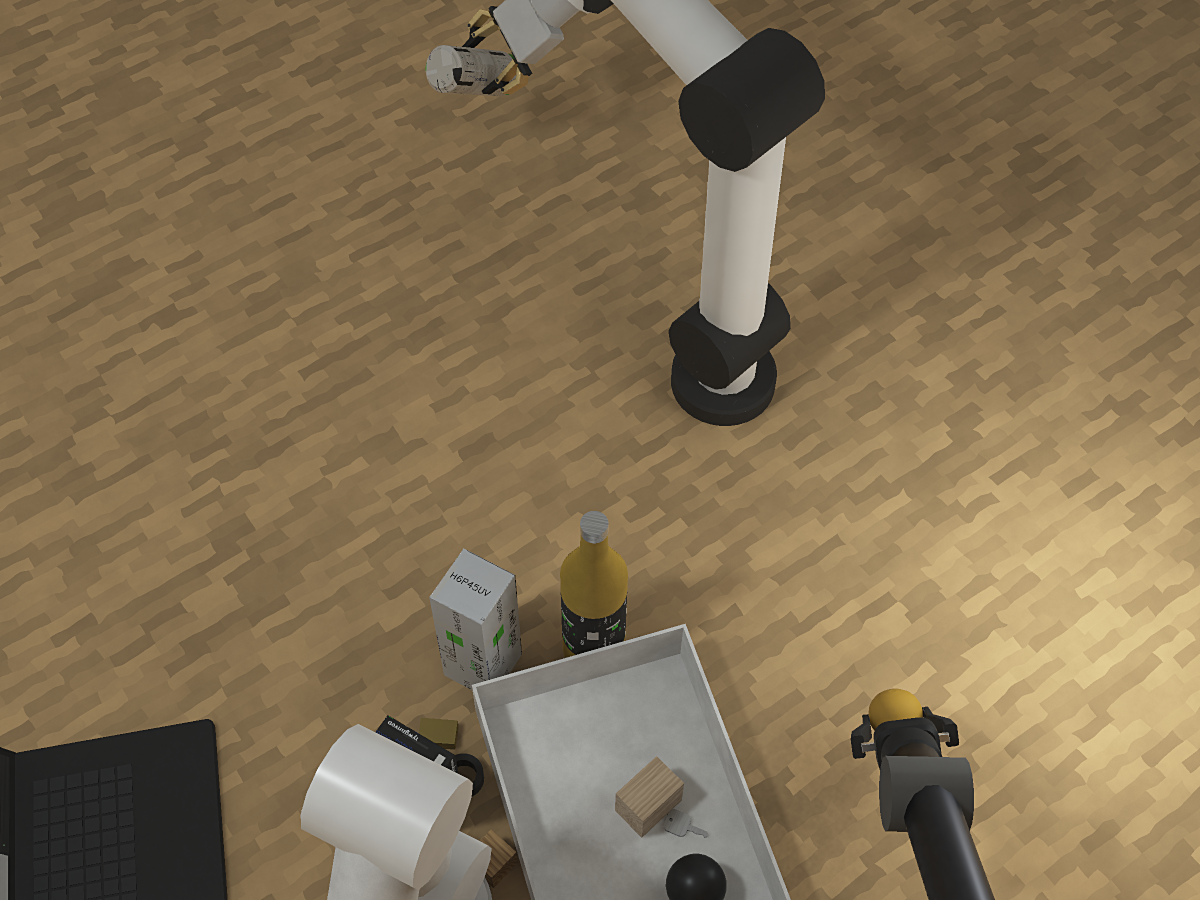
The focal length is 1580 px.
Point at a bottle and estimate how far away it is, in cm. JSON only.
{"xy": [593, 590], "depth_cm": 173.1}
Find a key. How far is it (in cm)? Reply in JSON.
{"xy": [681, 824], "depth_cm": 179.4}
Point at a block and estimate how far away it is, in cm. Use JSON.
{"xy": [440, 731], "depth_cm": 184.1}
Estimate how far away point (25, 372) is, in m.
2.13
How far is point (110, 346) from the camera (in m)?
2.15
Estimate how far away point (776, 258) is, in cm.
224.3
